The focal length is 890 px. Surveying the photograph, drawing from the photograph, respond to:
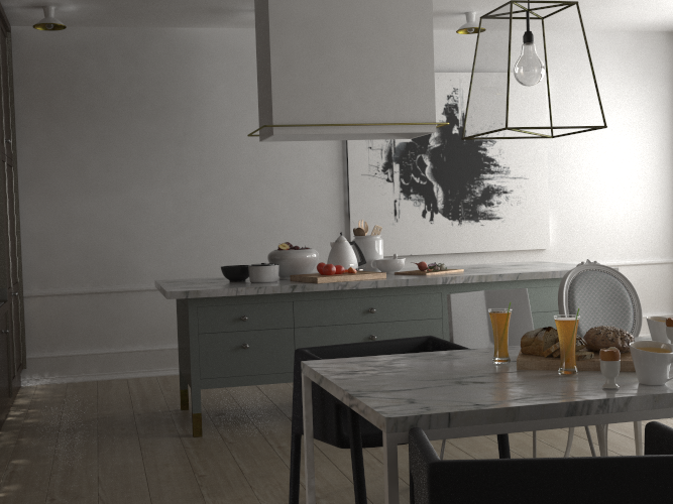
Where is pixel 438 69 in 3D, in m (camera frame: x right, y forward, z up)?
(0.74, 6.56, 1.33)

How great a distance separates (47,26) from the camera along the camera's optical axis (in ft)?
17.4

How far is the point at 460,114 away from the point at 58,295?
10.3ft

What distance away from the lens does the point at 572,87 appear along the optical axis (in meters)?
6.84

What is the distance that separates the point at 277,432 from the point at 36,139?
2780mm

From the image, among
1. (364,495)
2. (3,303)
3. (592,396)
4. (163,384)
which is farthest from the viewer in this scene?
(163,384)

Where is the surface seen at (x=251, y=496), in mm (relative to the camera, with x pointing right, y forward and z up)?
(-321, 3375, -925)

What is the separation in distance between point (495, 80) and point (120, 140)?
155 inches

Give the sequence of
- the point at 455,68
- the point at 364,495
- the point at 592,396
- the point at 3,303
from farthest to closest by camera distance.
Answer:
1. the point at 455,68
2. the point at 3,303
3. the point at 364,495
4. the point at 592,396

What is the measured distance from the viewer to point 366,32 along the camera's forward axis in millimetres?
4759

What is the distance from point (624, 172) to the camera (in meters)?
6.98

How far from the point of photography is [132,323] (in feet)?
19.8

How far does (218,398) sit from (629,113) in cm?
391

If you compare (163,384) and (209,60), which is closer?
(163,384)

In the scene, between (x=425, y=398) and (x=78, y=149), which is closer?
(x=425, y=398)

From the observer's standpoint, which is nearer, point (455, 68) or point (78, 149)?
point (78, 149)

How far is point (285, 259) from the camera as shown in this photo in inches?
182

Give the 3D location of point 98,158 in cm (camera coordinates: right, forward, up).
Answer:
(-160, 594, 63)

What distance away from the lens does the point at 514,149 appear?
6.69 meters

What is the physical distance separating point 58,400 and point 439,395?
3.62m

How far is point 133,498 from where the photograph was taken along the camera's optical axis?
338 centimetres

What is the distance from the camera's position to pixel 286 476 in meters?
3.63

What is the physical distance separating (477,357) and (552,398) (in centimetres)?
66
